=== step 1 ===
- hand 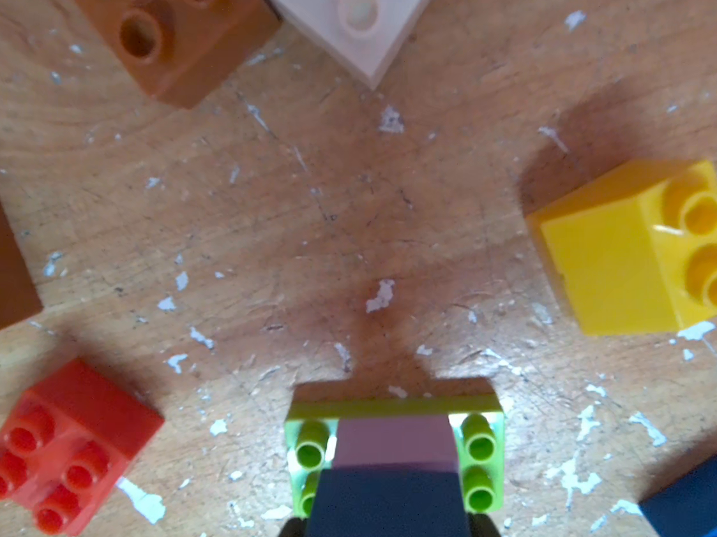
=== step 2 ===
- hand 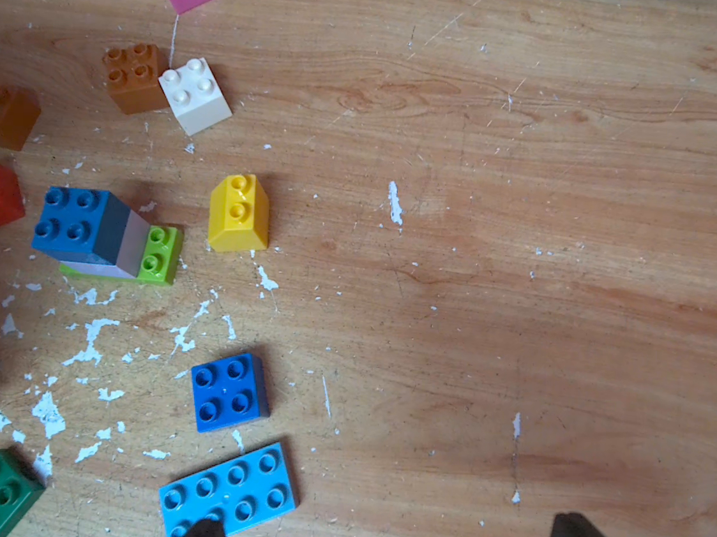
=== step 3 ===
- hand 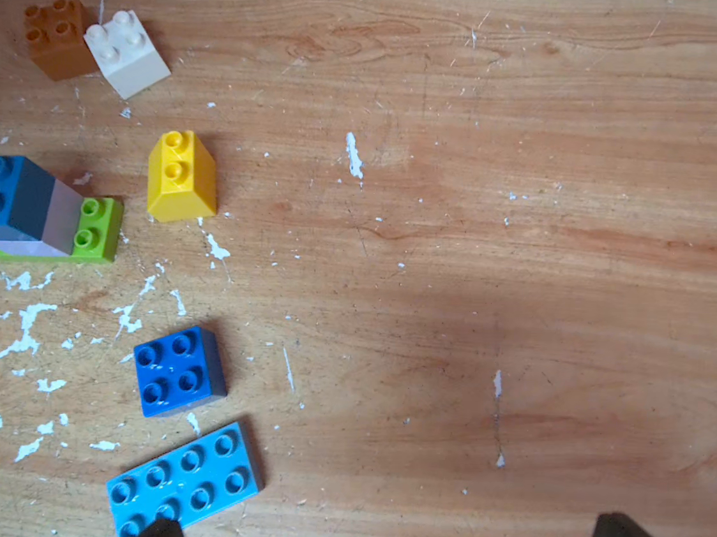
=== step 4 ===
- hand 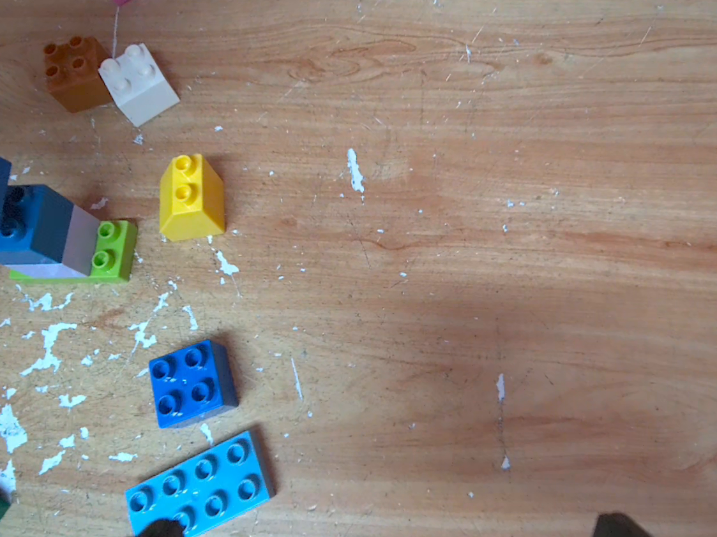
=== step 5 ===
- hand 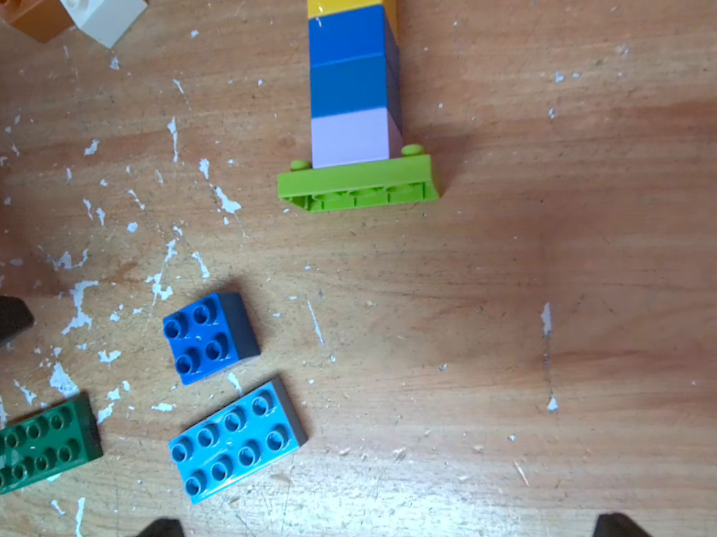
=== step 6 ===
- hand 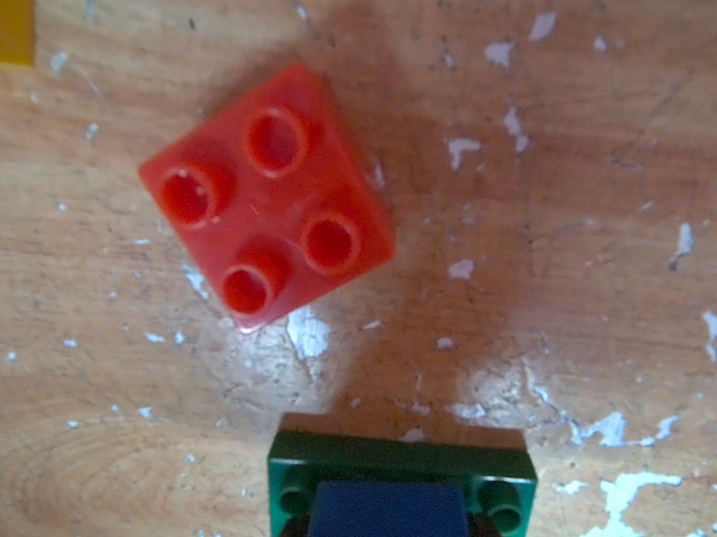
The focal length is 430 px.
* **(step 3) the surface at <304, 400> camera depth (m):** 0.213
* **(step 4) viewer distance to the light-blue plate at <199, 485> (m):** 0.205
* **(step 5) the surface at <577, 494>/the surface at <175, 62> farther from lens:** surface at <175, 62>
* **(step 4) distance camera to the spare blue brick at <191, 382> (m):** 0.211
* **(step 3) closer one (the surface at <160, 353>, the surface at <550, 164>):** surface at <160, 353>
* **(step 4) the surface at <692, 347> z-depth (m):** 0.205
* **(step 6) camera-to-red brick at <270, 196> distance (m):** 0.071
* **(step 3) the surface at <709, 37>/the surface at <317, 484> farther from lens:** surface at <709, 37>
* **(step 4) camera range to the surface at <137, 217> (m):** 0.267
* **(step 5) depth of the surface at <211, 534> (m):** 0.216
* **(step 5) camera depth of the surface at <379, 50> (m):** 0.176
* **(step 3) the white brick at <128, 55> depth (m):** 0.259
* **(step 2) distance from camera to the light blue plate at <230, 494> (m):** 0.215
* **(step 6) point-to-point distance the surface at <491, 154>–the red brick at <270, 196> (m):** 0.044
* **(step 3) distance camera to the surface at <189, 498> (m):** 0.191
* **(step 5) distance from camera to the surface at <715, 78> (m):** 0.166
